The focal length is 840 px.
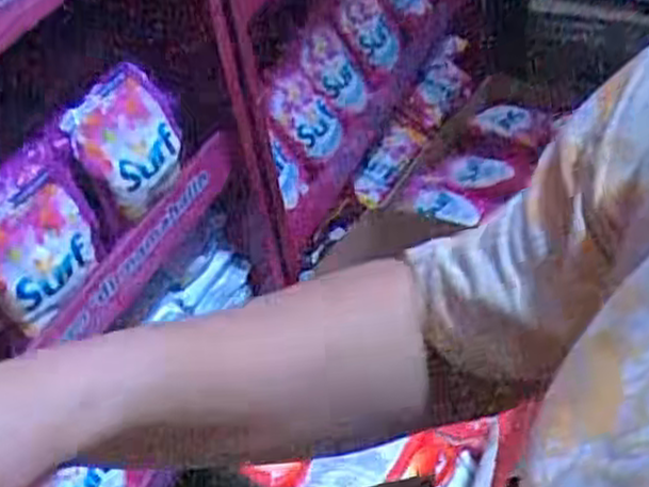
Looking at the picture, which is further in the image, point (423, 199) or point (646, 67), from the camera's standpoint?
point (423, 199)

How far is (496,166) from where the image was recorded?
1097mm

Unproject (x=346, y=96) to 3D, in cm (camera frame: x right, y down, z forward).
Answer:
(2.6, -17.3, 98.0)

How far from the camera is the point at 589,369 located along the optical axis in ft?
0.89

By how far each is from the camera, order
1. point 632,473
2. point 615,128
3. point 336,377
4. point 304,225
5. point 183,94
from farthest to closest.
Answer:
point 304,225
point 183,94
point 336,377
point 615,128
point 632,473

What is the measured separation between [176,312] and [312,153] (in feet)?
0.84

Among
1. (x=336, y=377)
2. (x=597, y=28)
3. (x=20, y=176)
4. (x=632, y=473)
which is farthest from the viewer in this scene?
(x=597, y=28)

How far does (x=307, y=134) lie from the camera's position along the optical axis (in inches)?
35.88

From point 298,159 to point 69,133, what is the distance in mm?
359

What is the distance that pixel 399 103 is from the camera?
43.53 inches

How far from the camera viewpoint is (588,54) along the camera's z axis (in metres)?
1.42

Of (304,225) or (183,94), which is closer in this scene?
(183,94)

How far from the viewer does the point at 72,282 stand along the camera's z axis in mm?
574

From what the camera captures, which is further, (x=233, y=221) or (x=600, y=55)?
(x=600, y=55)

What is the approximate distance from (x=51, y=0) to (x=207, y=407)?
12.04 inches

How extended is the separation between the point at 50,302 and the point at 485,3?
2.890 feet

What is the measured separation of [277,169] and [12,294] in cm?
35.3

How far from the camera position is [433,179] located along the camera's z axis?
108.6 cm

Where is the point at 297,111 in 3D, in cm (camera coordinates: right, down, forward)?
(-2.9, -14.3, 90.4)

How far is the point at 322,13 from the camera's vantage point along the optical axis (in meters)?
0.90

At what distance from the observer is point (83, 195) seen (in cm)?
57.7

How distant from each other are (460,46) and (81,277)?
0.80 meters

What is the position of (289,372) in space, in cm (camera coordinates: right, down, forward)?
(-1.4, 5.3, 34.2)
